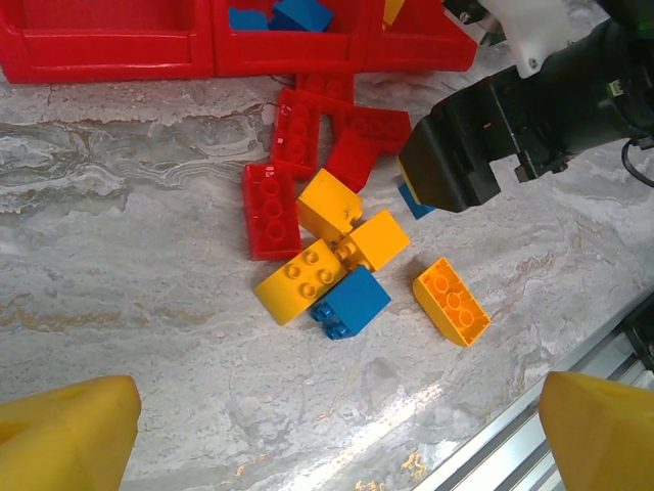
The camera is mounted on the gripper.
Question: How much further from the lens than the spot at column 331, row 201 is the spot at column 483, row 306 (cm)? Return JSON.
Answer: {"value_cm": 6.1}

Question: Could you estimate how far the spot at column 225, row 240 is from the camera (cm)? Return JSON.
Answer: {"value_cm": 27.7}

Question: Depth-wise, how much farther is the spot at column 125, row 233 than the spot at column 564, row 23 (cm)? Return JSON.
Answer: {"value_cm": 4.0}

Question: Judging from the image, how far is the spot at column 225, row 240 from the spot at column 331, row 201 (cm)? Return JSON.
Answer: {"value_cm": 7.8}

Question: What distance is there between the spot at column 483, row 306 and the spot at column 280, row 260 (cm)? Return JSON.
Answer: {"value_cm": 18.0}

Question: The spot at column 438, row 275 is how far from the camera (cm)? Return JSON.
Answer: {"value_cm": 31.9}

